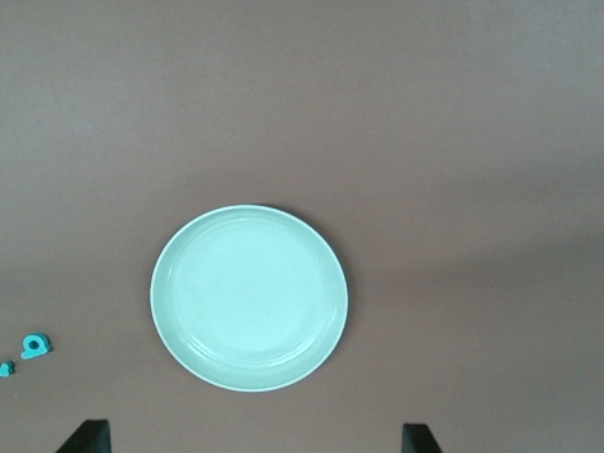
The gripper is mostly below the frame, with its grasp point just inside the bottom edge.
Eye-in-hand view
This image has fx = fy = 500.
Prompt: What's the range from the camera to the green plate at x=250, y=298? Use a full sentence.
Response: The green plate lies at roughly 20.4 in from the camera.

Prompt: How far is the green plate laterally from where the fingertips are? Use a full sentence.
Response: The side-to-side move that centers the gripper on the green plate is 1.2 in to the left.

